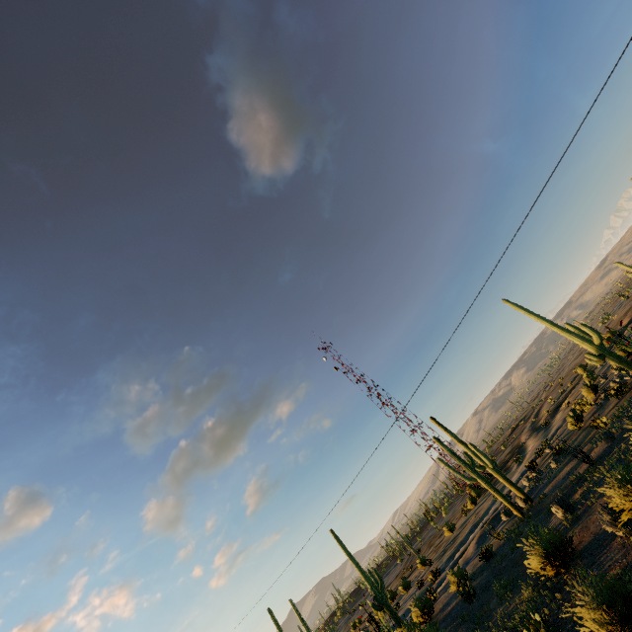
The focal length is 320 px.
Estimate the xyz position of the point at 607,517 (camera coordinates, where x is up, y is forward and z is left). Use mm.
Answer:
(-7948, 12438, -11485)

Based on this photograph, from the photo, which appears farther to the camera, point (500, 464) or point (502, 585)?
point (500, 464)

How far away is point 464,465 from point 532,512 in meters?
5.29

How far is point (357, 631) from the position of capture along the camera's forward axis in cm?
7419

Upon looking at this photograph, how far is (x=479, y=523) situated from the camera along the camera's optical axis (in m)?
43.1

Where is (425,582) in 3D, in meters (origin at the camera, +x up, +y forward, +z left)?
(-35.61, 42.28, -14.60)

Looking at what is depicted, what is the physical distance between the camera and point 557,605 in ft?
39.3

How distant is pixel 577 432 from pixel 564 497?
15.2 meters

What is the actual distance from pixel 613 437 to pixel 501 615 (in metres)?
13.4

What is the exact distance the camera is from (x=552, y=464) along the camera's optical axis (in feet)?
90.8

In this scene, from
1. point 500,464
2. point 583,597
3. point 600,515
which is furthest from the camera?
point 500,464

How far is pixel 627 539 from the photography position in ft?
38.0

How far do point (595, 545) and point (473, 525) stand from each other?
126 ft

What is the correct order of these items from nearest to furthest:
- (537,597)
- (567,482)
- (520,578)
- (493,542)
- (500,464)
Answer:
(537,597) < (520,578) < (567,482) < (493,542) < (500,464)

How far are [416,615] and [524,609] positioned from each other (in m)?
16.0

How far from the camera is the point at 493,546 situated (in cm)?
2583

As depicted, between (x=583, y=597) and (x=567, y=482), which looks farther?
(x=567, y=482)

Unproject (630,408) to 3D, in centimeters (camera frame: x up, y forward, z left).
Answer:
(-672, 2302, -2291)

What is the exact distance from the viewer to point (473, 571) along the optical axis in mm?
25000

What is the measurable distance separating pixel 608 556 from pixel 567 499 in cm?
1009

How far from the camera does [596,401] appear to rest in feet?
113

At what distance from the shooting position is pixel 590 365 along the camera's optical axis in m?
72.5
